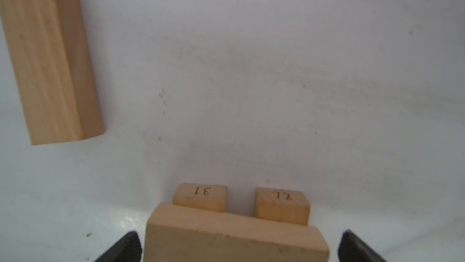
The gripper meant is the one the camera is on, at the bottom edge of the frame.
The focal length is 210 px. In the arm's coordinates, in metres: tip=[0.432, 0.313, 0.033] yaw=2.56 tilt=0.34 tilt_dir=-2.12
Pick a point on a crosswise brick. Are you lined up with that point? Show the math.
Crosswise brick: at (235, 261)
Spot straight below the gripper: (236, 243)
Gap right in the picture ≈ -0.001 m
Gap up in the picture ≈ -0.001 m
Picture right, in the arm's axes = (cos(yaw), sin(yaw)) = (cos(2.56), sin(2.56)) = (-0.836, 0.549)
Picture up, in the arm's axes = (-sin(yaw), cos(yaw)) = (-0.549, -0.836)
Move = gap right * picture right + gap up * picture up = -0.001 * (-0.836, 0.549) + (-0.001) * (-0.549, -0.836) = (0.001, 0.000) m
Goal = tip + move = (0.432, 0.313) + (0.001, 0.000) = (0.433, 0.313) m
Distance to move = sqrt(0.001^2 + 0.000^2) = 0.001 m
Lined up (within 0.02 m)? 0.001 < 0.02, so yes
